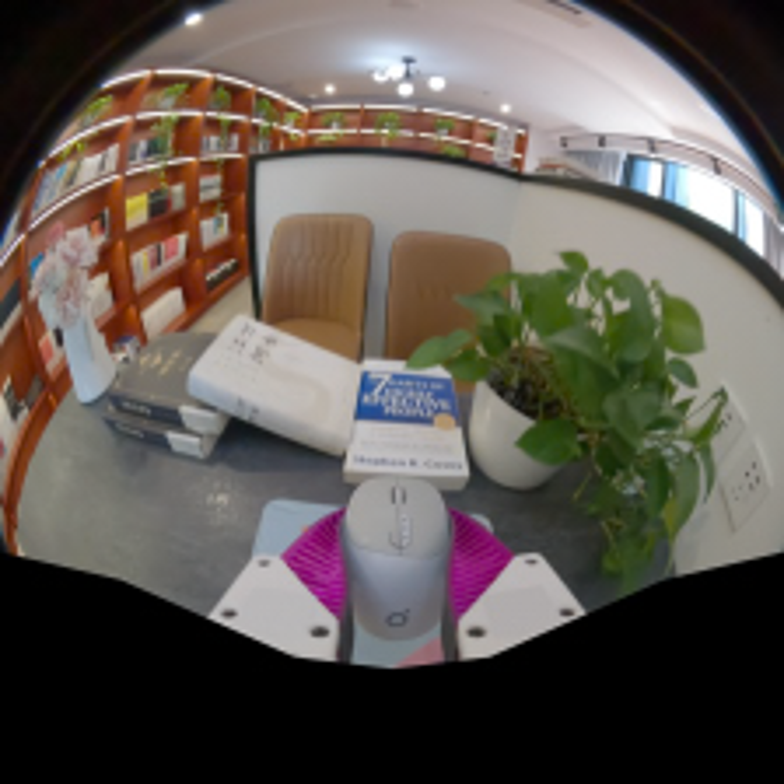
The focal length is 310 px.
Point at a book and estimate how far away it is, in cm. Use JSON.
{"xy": [407, 421], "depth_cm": 38.5}
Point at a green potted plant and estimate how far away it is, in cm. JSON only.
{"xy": [593, 369], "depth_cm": 14.2}
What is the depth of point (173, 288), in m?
1.890
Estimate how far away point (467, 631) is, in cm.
6.0
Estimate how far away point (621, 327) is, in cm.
16.2
